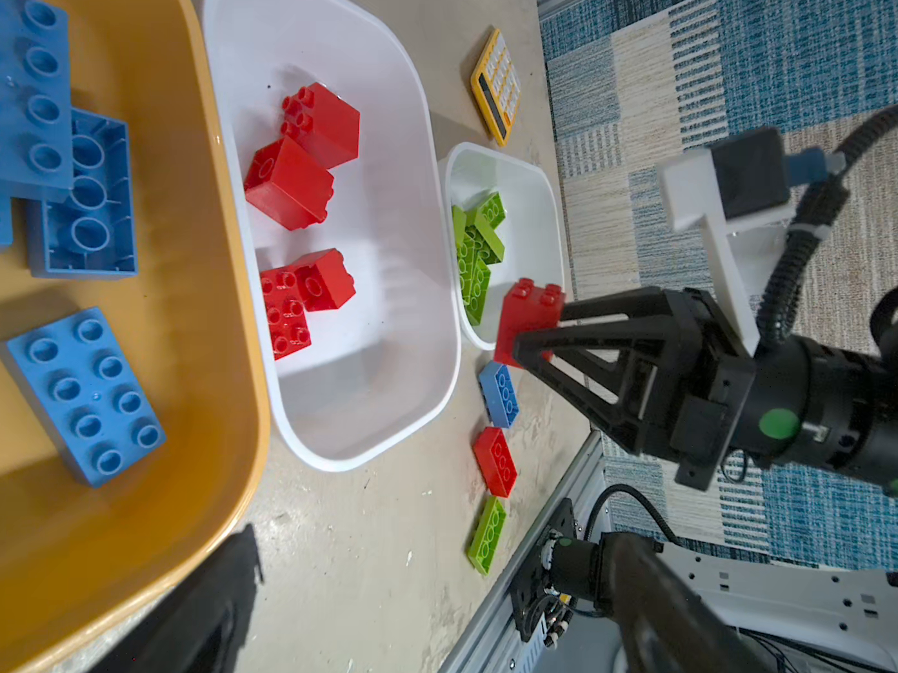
Explaining to a person looking back at the camera: is the blue lego at [67, 364] on their right or left relative to the yellow calculator? -> right
If you faced the camera, which of your ears, left or right, would be farther from the blue lego at [67, 364]? -> left
After a left-right flip of the image, is the yellow calculator to the left or right of the small red lego at [320, 120]? -> left
Which fits the blank to make this true, closer to or farther from: 'the yellow calculator is ___ the camera than the small red lego at [320, 120]'? -> farther from
In top-left-origin pixel coordinates, would checking whether the y of the blue lego at [67, 364] is below the y of the yellow calculator numerically return true? -> no
